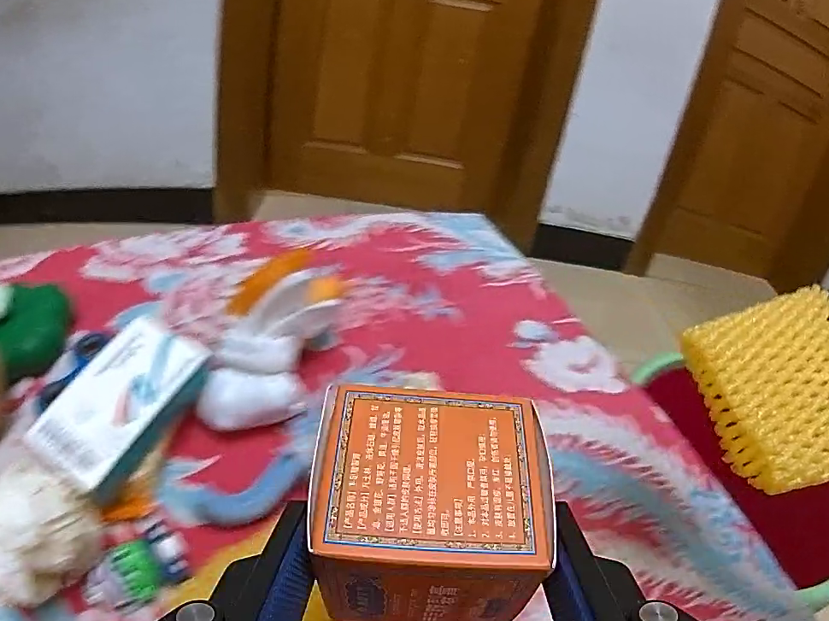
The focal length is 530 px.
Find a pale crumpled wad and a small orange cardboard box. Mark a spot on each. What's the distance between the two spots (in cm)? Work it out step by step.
Pale crumpled wad: pixel (26, 541), depth ≈ 13.9 cm
Small orange cardboard box: pixel (432, 477), depth ≈ 10.6 cm
Difference across the image ≈ 14.8 cm
Depth difference = 13.9 - 10.6 = 3.3 cm
Straight-line distance = √(difference across the image² + depth difference²) = √(14.8² + 3.3²) = 15.2 cm
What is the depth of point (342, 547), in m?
0.094
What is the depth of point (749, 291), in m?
1.848
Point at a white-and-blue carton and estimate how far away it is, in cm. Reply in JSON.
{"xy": [120, 413], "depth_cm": 20.9}
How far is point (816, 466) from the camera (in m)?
0.146
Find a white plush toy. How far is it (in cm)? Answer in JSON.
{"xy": [266, 361], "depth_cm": 25.3}
